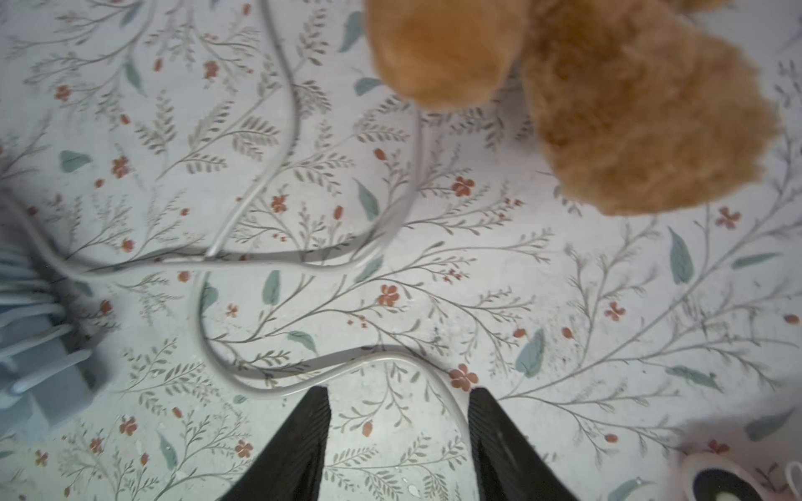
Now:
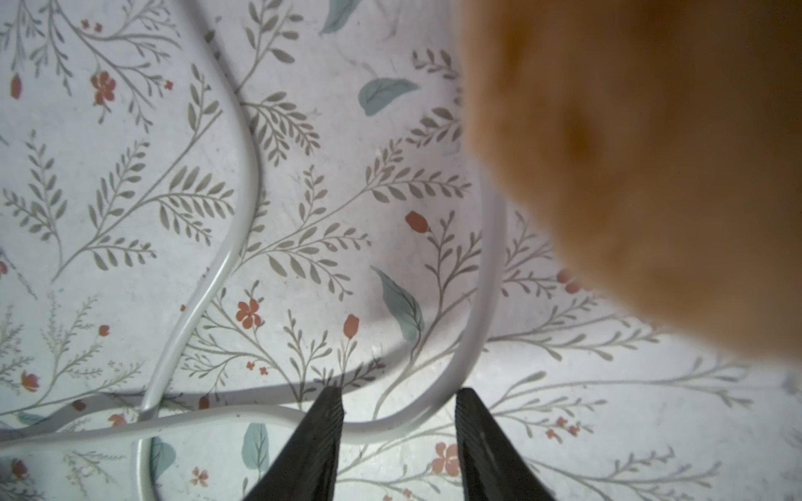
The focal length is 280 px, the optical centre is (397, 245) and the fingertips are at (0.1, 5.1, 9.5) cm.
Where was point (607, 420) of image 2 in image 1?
[476, 270]
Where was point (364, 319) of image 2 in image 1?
[346, 208]
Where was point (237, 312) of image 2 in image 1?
[271, 202]
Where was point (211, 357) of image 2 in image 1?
[252, 230]
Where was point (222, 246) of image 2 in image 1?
[268, 163]
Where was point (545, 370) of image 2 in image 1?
[444, 240]
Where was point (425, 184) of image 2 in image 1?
[385, 134]
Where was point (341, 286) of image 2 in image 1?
[335, 189]
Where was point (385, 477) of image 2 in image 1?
[350, 308]
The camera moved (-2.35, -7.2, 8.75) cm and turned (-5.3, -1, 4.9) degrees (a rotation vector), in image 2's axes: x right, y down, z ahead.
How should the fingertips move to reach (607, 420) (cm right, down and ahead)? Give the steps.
In image 1: (476, 270)
Lens distortion: small
With the camera's turn undone = (476, 270) rotated by (5.3, 1, -4.9) degrees = (482, 237)
Shift in y = 237 - 420 = -183 px
Pixels from centre = 237 - 245 = -8 px
Depth = (focal length * move down - pixels from centre * move ahead) / shift = (280 * (-7.2) - (-8) * 8.75) / (-183) = (-2016 - (-70)) / (-183) = -1946 / (-183) = 10.6 cm
Right of the camera: about 7.9 cm
Down from the camera: about 6.2 cm
From the fingertips = (right, down, depth) - fingertips = (7.9, 6.2, 10.6) - (0.1, 5.1, 9.5) = (7.8, 1.1, 1.1) cm
Between the fingers? no
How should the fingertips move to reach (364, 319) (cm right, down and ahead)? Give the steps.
In image 1: (346, 208)
Lens distortion: small
With the camera's turn undone = (346, 208) rotated by (5.3, 1, -4.9) degrees = (346, 186)
Shift in y = 186 - 319 = -133 px
Pixels from centre = 186 - 245 = -59 px
Depth = (focal length * move down - pixels from centre * move ahead) / shift = (280 * (-7.2) - (-59) * 8.75) / (-133) = (-2016 - (-516.25)) / (-133) = -1499.75 / (-133) = 11.3 cm
Right of the camera: about -1.3 cm
Down from the camera: about 2.8 cm
From the fingertips = (right, down, depth) - fingertips = (-1.3, 2.8, 11.3) - (0.1, 5.1, 9.5) = (-1.4, -2.3, 1.8) cm
Between the fingers? no
